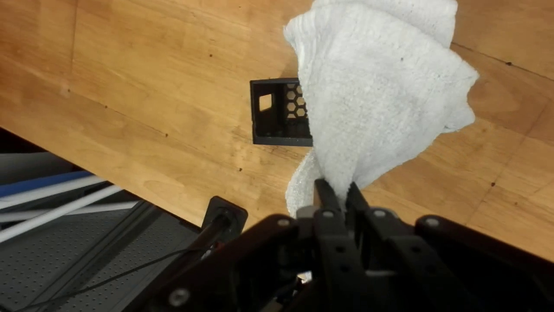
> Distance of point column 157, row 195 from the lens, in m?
0.624m
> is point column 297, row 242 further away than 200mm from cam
no
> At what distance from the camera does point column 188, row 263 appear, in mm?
448mm
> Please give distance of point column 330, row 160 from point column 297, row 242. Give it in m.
0.054m
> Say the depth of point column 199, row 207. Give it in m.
0.607m
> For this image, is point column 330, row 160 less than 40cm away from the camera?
yes
